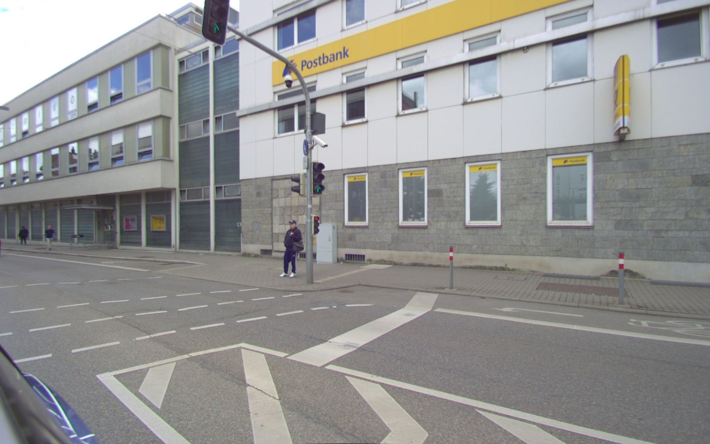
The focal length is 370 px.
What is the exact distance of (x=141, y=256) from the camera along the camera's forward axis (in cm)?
2035

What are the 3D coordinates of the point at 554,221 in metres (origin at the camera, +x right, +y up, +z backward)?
(5.68, -0.02, -10.21)

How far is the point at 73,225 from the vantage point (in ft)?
97.9

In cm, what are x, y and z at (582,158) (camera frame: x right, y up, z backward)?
(622, 163, -986)

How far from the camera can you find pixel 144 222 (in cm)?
2353

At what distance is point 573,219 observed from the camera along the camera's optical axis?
393 inches

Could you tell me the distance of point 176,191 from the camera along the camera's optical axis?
70.7ft

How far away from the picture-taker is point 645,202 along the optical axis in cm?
904

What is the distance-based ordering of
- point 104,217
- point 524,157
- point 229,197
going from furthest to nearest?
point 104,217, point 229,197, point 524,157

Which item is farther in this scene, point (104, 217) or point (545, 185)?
point (104, 217)

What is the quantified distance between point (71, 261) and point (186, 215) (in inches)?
228

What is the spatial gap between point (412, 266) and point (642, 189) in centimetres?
649

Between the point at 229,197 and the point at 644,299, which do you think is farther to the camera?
the point at 229,197

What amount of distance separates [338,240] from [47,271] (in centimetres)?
1097

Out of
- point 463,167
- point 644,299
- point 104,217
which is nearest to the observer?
point 644,299

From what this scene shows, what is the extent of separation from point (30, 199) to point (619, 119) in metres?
41.6

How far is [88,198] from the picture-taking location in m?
27.8

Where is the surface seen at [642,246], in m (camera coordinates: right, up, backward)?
(7.20, -0.62, -9.06)

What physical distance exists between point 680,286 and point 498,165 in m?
5.05

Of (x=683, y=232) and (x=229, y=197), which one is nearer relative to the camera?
(x=683, y=232)

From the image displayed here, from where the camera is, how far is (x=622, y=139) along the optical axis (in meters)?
9.23

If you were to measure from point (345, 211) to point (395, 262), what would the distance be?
276 centimetres

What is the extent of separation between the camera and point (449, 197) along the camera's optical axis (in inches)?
462
